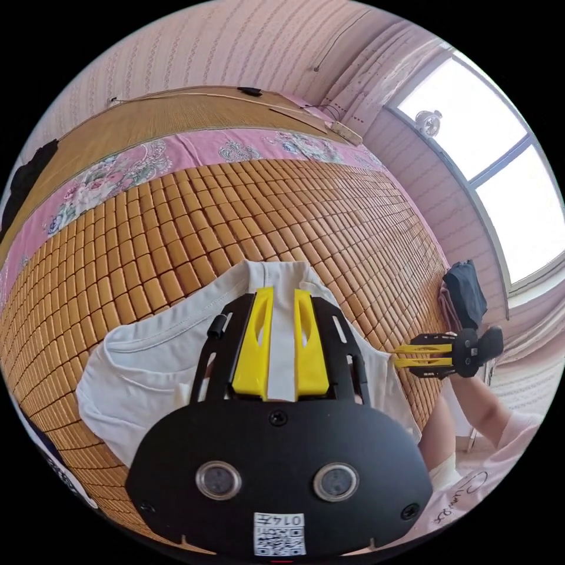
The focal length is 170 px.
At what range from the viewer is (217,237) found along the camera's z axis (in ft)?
0.75

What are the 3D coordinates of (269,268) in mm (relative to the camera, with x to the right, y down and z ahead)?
(-22, -29, 229)

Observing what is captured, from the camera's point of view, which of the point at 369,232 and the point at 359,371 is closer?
the point at 359,371

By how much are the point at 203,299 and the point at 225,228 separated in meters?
0.12

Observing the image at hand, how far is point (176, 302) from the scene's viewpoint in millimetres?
182

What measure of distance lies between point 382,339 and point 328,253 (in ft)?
0.67

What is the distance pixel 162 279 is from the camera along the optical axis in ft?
0.60

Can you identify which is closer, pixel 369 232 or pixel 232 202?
pixel 232 202

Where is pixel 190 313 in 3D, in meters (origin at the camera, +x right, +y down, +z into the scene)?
(-0.116, 0.029, 0.183)

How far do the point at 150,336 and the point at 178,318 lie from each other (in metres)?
0.04

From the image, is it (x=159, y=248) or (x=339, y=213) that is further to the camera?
(x=339, y=213)

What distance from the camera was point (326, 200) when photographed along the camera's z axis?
0.36m

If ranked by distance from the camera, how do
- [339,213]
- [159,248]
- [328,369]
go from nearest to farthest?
[328,369] < [159,248] < [339,213]

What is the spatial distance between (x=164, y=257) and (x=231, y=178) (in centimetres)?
20.1

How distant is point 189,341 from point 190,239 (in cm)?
14.1

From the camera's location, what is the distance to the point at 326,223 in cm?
32.7

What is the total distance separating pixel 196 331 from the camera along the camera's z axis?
0.18 meters

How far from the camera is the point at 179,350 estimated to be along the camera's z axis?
0.17 m

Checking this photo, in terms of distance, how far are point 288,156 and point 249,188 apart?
0.21 meters

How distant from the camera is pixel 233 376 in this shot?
2.50 inches

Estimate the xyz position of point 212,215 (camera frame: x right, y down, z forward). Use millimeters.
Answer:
(-116, -119, 236)

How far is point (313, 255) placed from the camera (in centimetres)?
28.5

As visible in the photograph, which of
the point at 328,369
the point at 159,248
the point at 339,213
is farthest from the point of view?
the point at 339,213
